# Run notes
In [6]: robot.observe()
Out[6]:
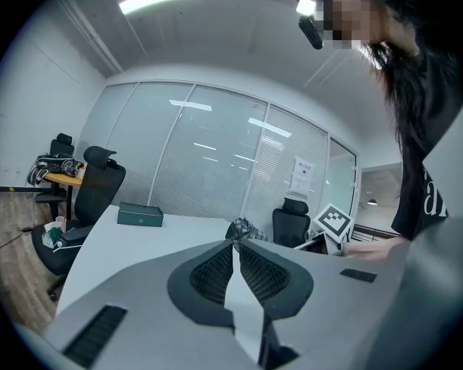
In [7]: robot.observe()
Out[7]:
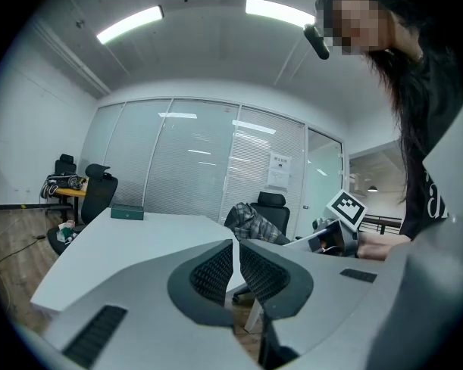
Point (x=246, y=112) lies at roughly 4.9 feet from the camera.
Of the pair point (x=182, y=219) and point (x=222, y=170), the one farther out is point (x=222, y=170).
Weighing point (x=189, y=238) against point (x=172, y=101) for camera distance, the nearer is point (x=189, y=238).
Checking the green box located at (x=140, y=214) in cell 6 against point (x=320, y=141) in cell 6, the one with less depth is the green box located at (x=140, y=214) in cell 6.
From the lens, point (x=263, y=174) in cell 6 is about 4.3 feet away.
